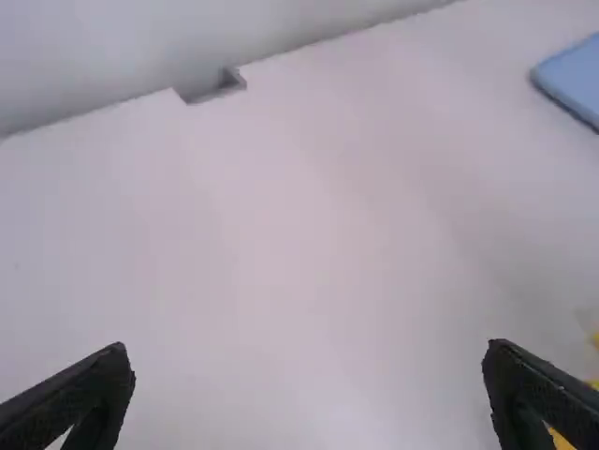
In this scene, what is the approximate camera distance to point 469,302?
0.901 feet

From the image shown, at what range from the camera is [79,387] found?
0.073 m

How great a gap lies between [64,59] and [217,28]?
137mm

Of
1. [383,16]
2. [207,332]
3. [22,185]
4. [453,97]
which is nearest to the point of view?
[207,332]

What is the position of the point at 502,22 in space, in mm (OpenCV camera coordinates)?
(288, -305, 536)

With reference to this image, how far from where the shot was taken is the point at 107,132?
11.85 inches

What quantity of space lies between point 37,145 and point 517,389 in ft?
1.123

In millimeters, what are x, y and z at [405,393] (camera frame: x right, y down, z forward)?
(62, 105, 231)

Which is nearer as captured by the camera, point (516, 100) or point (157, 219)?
point (157, 219)

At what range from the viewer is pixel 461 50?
1.553 ft

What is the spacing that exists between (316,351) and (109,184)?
0.197 metres

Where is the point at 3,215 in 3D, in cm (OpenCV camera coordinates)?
(-20.8, -0.9, 24.7)

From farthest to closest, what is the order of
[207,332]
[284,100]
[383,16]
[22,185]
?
[383,16], [284,100], [22,185], [207,332]

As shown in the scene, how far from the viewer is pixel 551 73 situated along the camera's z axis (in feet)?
1.501

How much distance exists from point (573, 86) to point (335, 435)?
49.5 cm

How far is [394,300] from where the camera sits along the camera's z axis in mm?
265

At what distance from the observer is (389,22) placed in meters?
0.480

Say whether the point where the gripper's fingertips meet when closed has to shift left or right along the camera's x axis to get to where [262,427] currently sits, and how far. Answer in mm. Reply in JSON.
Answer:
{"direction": "left", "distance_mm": 26}

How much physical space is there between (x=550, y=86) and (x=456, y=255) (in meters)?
0.301

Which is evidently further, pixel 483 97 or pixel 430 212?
pixel 483 97

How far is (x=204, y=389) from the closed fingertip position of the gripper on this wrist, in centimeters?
14.5

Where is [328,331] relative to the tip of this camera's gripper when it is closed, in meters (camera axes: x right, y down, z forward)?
(0.014, 0.034, 0.149)

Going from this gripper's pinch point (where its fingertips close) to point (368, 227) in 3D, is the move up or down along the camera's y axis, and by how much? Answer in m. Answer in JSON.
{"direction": "up", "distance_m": 0.035}

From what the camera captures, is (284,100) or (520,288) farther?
(284,100)

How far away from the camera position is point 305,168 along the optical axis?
12.50 inches

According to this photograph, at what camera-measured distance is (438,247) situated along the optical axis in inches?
11.70

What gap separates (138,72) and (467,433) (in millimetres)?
387
